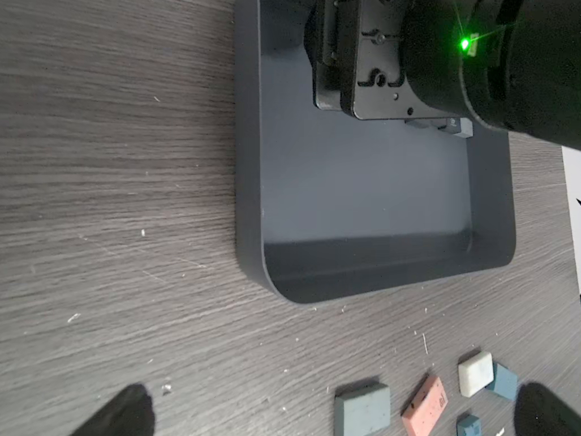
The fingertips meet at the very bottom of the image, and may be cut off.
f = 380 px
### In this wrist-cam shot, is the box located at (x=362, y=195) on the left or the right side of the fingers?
The answer is right.

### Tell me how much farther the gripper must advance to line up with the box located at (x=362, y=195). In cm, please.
19.0 cm forward.

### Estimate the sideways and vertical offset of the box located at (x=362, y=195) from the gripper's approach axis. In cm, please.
It's 2.7 cm right and 4.1 cm down.

